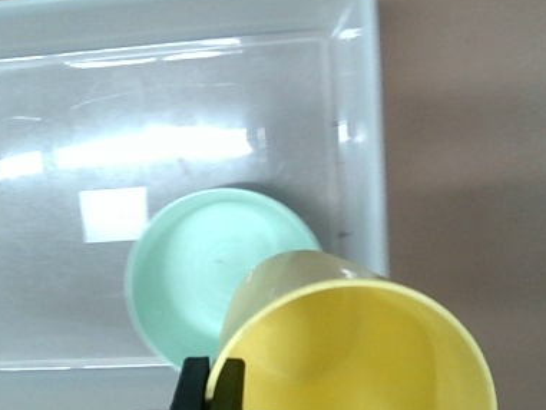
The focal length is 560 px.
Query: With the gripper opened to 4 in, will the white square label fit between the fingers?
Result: yes
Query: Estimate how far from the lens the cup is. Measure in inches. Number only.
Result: 8.7
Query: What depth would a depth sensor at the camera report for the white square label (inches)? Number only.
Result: 14.8
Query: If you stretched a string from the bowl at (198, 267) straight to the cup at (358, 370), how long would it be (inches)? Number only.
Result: 6.8
